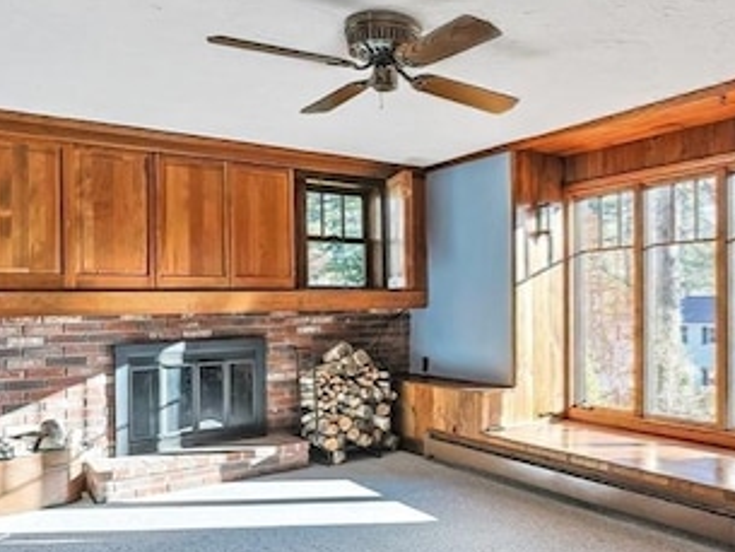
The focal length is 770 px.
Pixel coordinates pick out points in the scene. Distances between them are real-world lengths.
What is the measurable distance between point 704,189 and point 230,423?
377cm

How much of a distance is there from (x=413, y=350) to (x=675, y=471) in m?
3.15

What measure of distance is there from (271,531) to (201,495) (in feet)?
3.53

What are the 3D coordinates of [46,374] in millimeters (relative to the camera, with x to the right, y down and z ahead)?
(-2020, 650, 5377)

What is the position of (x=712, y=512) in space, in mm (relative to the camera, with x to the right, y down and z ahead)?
(1735, 1192, 3639)

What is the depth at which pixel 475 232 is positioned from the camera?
19.5 ft

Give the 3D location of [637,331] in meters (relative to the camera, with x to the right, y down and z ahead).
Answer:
(1.83, 0.38, 5.03)

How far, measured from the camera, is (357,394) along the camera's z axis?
613 centimetres

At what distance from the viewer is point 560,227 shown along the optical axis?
566cm

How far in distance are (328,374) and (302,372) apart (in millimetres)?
287

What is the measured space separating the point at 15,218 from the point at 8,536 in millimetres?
1832

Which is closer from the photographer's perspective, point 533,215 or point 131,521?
point 131,521

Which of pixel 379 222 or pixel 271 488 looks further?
pixel 379 222

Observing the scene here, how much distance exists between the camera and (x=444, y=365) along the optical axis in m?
6.30

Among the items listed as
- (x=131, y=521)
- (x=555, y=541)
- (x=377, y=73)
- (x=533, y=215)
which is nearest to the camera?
(x=377, y=73)

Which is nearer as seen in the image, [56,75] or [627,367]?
[56,75]

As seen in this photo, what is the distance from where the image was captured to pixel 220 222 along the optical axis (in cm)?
564

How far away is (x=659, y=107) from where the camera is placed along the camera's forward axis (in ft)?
14.1

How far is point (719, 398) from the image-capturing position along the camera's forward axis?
439 cm

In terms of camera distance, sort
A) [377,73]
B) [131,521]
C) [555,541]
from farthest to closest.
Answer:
1. [131,521]
2. [555,541]
3. [377,73]

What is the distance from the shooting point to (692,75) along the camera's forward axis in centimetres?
378

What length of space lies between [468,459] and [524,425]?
473 mm

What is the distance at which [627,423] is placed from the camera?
16.6 ft
